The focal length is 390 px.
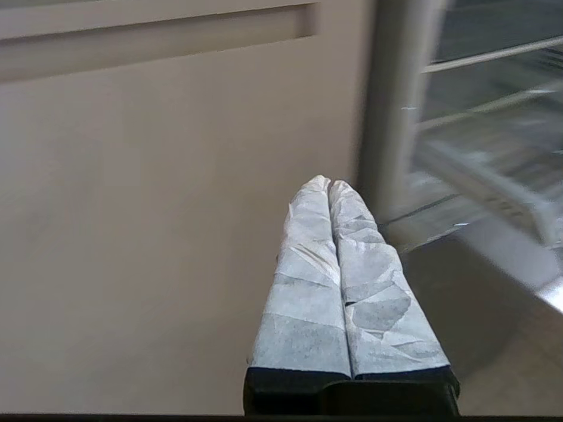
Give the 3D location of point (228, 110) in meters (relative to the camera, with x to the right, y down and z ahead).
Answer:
(-0.054, -0.102, 0.400)

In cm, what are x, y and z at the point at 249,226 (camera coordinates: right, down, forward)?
(-4.1, 2.0, 50.0)

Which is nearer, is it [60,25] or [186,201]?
[60,25]

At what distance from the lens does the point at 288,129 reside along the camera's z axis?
0.423 metres

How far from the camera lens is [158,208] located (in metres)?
0.465

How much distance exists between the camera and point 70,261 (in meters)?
0.498

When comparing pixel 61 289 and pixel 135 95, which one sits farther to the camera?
pixel 61 289

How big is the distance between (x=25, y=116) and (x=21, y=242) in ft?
0.566

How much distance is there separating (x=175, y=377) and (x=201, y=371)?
0.049 metres

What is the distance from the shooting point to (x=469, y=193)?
51.8cm

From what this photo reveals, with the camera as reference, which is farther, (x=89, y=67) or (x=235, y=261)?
(x=235, y=261)

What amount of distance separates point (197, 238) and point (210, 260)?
44 mm

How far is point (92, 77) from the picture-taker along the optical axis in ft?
1.191

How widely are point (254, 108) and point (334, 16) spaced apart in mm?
115

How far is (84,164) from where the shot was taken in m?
0.416

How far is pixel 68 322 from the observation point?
57.4cm

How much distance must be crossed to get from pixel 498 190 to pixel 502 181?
1.3cm

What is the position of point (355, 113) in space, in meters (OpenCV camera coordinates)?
(0.081, -0.106, 0.423)

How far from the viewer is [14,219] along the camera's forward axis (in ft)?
1.475

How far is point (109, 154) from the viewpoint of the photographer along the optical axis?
41.3 cm

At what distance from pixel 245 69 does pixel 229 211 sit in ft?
0.575
